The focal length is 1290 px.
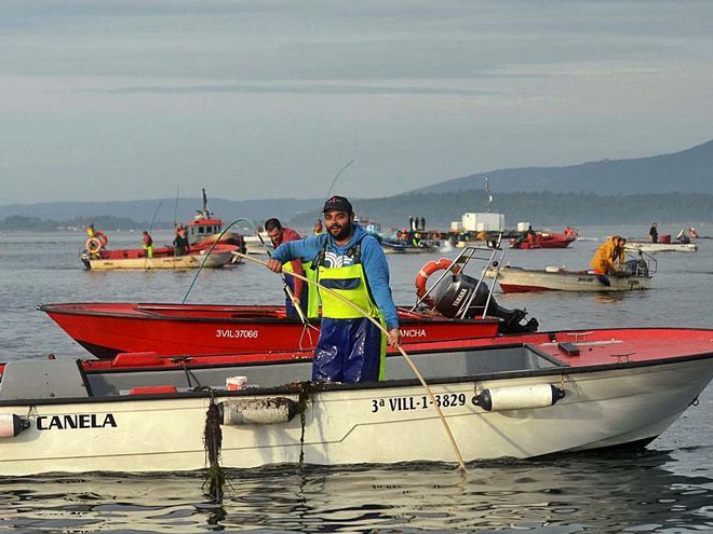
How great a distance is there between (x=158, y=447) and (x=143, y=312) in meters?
7.49

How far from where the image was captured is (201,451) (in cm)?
1061

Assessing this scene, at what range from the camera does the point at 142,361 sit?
41.0ft

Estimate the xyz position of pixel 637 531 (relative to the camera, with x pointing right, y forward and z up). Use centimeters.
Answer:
(205, 940, -193)

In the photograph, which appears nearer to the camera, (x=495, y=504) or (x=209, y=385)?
(x=495, y=504)

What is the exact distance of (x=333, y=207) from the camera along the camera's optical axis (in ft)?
33.8

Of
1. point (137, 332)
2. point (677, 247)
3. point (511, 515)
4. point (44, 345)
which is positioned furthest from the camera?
point (677, 247)

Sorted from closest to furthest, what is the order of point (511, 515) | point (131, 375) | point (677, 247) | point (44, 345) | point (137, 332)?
point (511, 515) → point (131, 375) → point (137, 332) → point (44, 345) → point (677, 247)

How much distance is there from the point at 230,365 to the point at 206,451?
1894 millimetres

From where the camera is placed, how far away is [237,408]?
10428mm

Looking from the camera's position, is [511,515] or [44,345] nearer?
[511,515]

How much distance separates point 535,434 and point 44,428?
4.10 metres

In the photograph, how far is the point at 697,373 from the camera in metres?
11.3

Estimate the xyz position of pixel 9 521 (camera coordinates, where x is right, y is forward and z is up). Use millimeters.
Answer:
(-2642, 9786, -1940)

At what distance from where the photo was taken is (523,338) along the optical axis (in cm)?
1331

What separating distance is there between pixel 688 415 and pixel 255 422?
231 inches

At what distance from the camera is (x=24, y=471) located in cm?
1056

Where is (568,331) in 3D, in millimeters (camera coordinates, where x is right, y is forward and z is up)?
(2237, 13617, -683)

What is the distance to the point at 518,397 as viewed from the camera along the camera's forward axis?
10.6 m

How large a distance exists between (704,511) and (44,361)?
18.0 feet

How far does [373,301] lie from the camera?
10580 mm

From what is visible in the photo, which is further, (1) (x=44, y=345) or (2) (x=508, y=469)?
(1) (x=44, y=345)

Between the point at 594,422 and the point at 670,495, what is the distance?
3.24 feet
